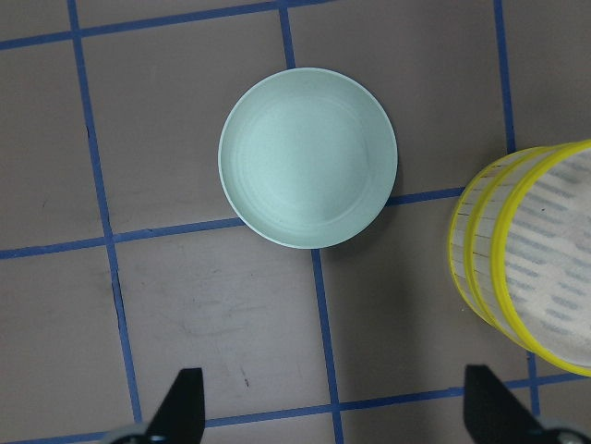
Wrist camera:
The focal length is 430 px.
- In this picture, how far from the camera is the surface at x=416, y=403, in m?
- Estimated at 0.517 metres.
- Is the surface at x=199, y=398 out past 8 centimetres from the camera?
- Yes
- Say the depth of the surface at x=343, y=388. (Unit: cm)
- 51.8 centimetres or so.
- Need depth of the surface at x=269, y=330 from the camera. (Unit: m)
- Approximately 0.514 metres.
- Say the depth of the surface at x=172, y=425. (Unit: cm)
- Roughly 11.3 centimetres from the viewpoint.
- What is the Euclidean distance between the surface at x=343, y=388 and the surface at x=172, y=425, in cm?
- It comes to 43.9 centimetres.
